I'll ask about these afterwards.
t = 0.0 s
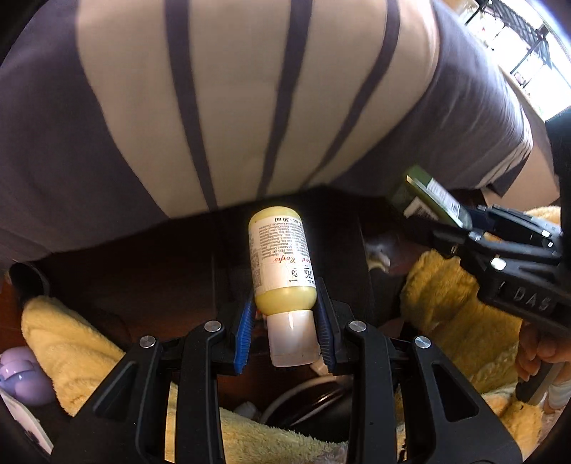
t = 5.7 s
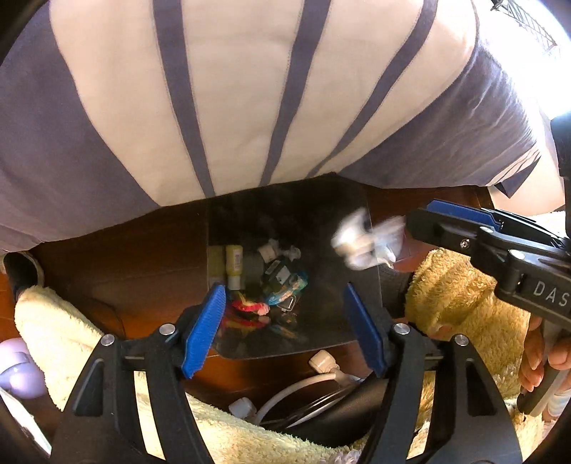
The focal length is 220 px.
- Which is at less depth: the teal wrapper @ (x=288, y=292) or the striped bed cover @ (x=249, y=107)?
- In the depth comparison of the teal wrapper @ (x=288, y=292) and the striped bed cover @ (x=249, y=107), the closer one is the striped bed cover.
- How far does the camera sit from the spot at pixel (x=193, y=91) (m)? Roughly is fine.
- The spot at pixel (x=193, y=91) is at a depth of 0.08 m.
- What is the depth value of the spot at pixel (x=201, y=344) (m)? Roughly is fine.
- The distance from the camera to the spot at pixel (x=201, y=344) is 0.08 m.
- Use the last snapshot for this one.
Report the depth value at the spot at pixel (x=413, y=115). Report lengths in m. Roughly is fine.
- The estimated depth of the spot at pixel (x=413, y=115) from the camera is 0.12 m.
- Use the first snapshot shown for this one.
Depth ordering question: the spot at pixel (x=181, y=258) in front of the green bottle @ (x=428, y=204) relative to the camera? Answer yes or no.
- no
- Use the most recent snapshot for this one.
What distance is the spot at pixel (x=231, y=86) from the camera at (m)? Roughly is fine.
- The z-distance from the camera to the spot at pixel (x=231, y=86) is 0.08 m.
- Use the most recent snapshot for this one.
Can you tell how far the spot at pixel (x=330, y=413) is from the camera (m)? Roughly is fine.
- The picture puts the spot at pixel (x=330, y=413) at a depth of 0.21 m.
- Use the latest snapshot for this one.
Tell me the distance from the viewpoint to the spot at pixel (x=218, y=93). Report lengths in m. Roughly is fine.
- The range from the camera to the spot at pixel (x=218, y=93) is 0.08 m.
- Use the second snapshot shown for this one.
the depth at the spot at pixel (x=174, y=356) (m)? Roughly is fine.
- The spot at pixel (x=174, y=356) has a depth from the camera of 0.06 m.
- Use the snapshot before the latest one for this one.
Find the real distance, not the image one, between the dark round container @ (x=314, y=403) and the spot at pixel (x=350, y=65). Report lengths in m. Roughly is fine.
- distance from the dark round container @ (x=314, y=403) to the spot at pixel (x=350, y=65) is roughly 0.39 m
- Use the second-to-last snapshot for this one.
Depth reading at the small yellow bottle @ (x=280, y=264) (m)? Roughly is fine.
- Relative to the camera, the small yellow bottle @ (x=280, y=264) sits at a depth of 0.10 m.
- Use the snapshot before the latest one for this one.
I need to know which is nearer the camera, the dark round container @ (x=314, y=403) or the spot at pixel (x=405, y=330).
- The dark round container @ (x=314, y=403) and the spot at pixel (x=405, y=330) differ in depth, and the closer of them is the dark round container @ (x=314, y=403).
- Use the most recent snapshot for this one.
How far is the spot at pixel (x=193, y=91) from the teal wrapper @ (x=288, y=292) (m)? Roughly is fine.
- Going straight from the spot at pixel (x=193, y=91) to the teal wrapper @ (x=288, y=292) covers 0.38 m.
